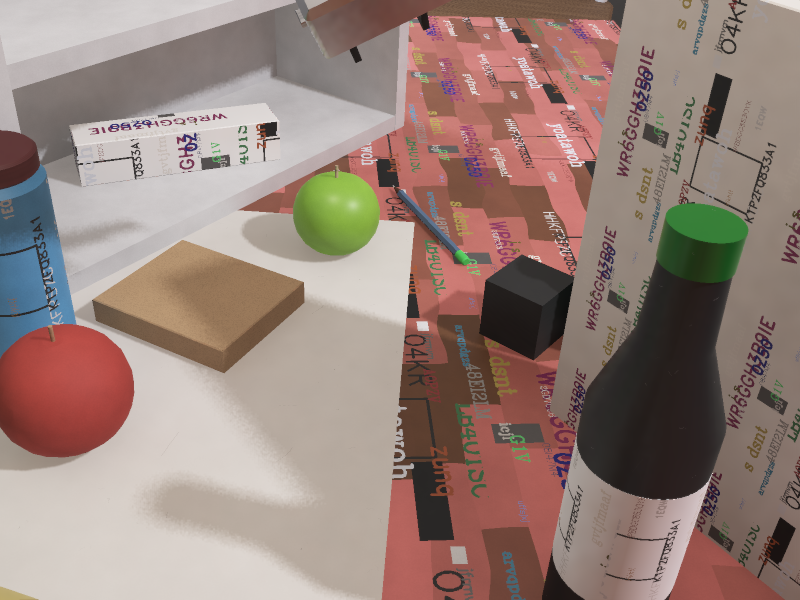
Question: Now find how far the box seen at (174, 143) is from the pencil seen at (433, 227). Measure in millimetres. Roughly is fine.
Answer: 242mm

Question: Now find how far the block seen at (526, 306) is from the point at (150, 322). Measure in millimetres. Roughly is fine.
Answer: 260mm

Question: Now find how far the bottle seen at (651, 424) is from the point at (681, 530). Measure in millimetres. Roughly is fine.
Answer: 64mm

